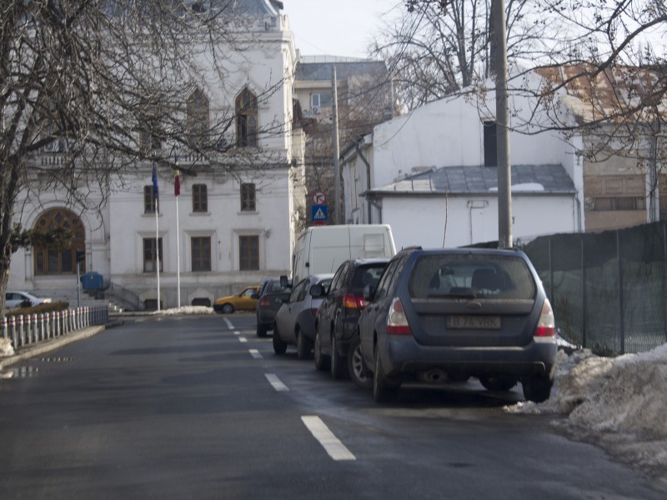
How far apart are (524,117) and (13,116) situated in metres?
25.2

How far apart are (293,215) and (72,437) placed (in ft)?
165

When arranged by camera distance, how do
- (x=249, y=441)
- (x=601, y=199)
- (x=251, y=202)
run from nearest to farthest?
(x=249, y=441)
(x=601, y=199)
(x=251, y=202)

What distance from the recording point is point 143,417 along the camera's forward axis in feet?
32.4

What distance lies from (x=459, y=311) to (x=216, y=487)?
4.29 metres

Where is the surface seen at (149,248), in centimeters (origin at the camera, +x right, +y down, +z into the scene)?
(-1032, -7, 5556)

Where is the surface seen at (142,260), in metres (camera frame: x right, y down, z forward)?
(-10.64, 0.58, 55.28)

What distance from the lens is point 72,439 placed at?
8.62m

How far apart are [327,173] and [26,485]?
2600 inches

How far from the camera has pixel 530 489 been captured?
6.29 metres

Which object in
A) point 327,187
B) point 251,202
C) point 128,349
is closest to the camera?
point 128,349

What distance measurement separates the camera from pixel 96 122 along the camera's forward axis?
1354 cm

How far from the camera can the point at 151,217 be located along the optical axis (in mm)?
55311

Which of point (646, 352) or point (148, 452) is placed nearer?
point (148, 452)

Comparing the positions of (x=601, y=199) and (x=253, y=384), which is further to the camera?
(x=601, y=199)

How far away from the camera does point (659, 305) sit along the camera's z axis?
12.8 meters

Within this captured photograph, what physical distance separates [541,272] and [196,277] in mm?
38189

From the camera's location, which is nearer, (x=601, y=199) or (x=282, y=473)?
(x=282, y=473)

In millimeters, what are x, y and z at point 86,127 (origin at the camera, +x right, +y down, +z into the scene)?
(-3199, -1581, 12816)

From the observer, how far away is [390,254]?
22.7 metres

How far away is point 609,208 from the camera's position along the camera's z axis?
119 feet

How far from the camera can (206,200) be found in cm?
5564

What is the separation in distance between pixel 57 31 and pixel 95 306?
25.9 metres
